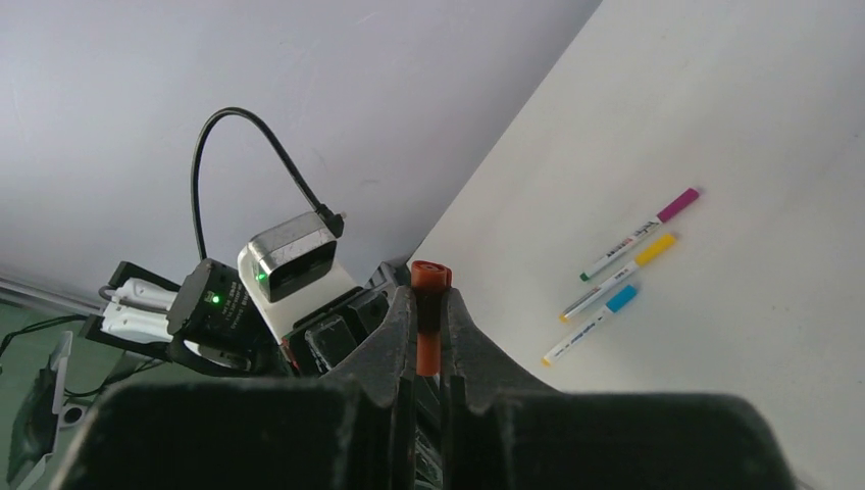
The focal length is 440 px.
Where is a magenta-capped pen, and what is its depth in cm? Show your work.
Location: (689, 196)
Edges: (582, 280), (696, 190)
Span in the image = √((696 − 582)² + (280 − 190)²) = 145 px
Physical span ≈ 14.2 cm
Distance from the camera = focal length × physical span / span in the image = 440 × 14.2 / 145 = 43.1 cm
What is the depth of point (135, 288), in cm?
48.6
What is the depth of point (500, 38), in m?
0.715
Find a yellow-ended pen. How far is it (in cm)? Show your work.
Location: (665, 242)
Edges: (561, 319), (672, 236)
Span in the image = √((672 − 561)² + (319 − 236)²) = 139 px
Physical span ≈ 14.0 cm
Distance from the camera = focal length × physical span / span in the image = 440 × 14.0 / 139 = 44.3 cm
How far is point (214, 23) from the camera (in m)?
0.588
